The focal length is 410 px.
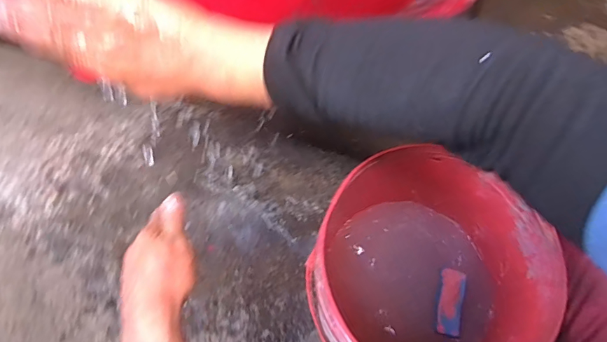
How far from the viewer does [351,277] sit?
66.7cm

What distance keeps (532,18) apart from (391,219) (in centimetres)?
94.3

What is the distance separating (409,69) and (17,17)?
0.991ft

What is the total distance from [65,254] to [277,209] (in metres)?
0.42

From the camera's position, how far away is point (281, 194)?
2.966 feet

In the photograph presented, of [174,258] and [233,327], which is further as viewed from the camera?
[233,327]

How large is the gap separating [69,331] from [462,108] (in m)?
0.82

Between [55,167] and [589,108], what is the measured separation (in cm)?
98.4

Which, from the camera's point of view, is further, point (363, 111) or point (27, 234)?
point (27, 234)

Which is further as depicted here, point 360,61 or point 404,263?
point 404,263

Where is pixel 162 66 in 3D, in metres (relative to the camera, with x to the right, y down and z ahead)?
(-0.107, -0.080, 0.323)

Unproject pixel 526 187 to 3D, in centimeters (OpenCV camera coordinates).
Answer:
(11.9, 0.9, 21.5)

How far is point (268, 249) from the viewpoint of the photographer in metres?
0.86

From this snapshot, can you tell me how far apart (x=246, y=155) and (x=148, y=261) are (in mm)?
558

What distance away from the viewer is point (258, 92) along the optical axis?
0.967ft

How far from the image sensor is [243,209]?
892 millimetres

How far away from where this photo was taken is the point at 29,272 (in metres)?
0.82

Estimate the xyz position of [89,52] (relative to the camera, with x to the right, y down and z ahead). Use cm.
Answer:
(-16.7, -9.3, 33.3)

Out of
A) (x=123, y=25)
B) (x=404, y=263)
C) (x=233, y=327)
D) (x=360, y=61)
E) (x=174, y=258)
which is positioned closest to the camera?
(x=360, y=61)

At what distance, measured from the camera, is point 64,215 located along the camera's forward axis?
87.6 centimetres

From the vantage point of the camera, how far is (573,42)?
3.829ft

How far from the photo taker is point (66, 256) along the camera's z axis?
0.83m

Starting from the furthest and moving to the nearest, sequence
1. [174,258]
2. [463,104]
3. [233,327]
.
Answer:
[233,327], [174,258], [463,104]
